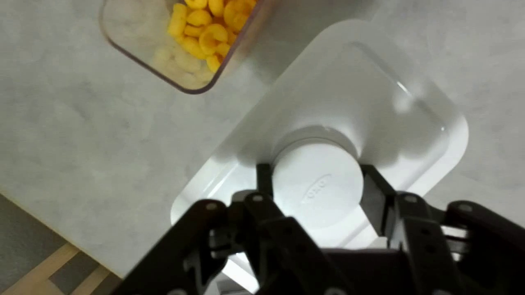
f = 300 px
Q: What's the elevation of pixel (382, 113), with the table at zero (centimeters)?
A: 21.7 cm
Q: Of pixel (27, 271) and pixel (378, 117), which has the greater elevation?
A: pixel (378, 117)
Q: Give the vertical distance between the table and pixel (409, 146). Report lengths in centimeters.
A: 21.2 cm
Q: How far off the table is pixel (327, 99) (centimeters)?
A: 22.4 cm
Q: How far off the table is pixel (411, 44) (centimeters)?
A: 0.0 cm
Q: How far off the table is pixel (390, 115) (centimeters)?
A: 21.6 cm
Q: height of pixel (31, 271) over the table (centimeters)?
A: 5.1 cm
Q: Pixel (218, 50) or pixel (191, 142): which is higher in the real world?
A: pixel (218, 50)
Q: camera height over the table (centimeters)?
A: 38.8 cm
